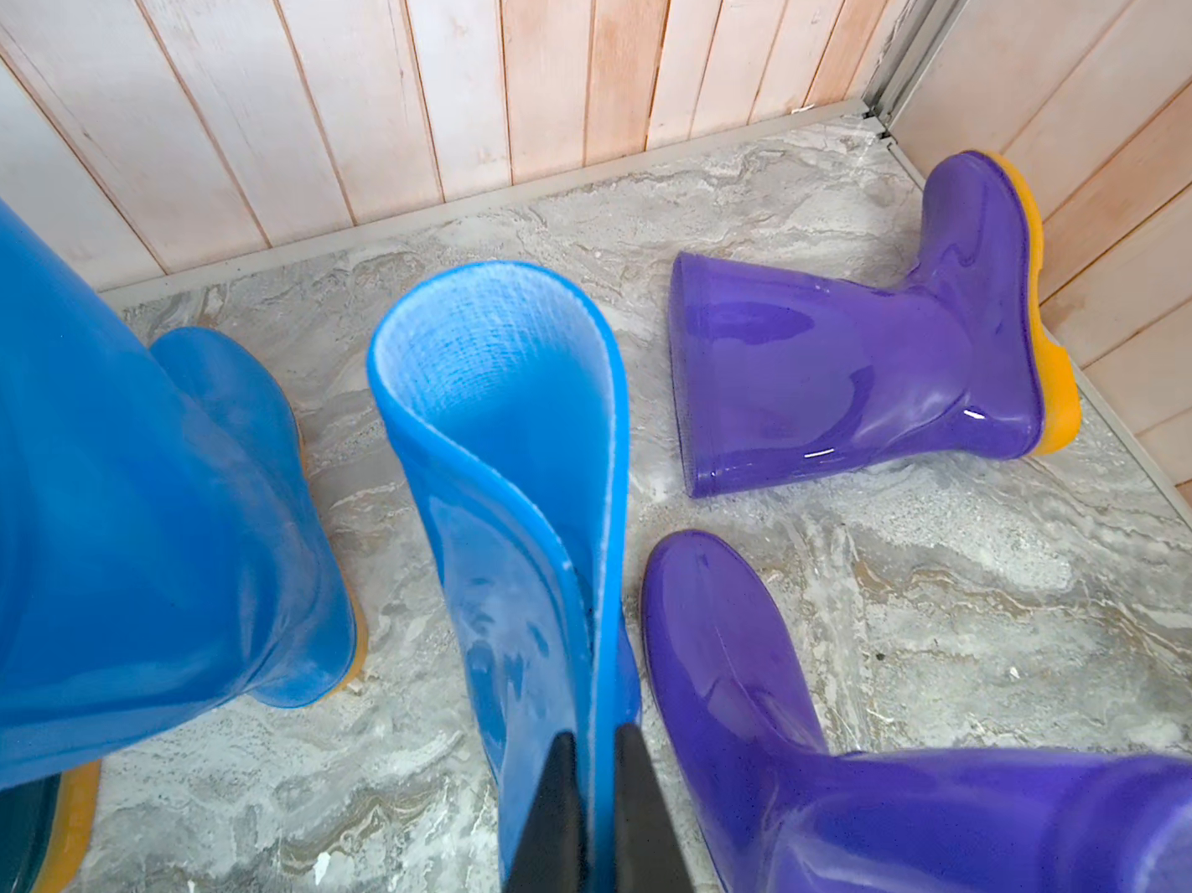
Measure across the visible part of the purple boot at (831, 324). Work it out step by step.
True size ≈ 26.7 cm
Edges: (669, 345), (1035, 299)
Size in the image = √((1035 − 669)² + (345 − 299)²) = 369 px
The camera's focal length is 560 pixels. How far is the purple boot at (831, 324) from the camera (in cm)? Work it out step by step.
Distance = focal length × true size / size in the image = 560 × 26.7 / 369 = 40.5 cm
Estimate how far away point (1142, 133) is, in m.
0.44
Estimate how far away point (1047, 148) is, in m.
0.50
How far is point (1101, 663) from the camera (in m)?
0.38
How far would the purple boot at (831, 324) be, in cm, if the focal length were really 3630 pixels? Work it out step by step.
Distance = focal length × true size / size in the image = 3630 × 26.7 / 369 = 262.7 cm
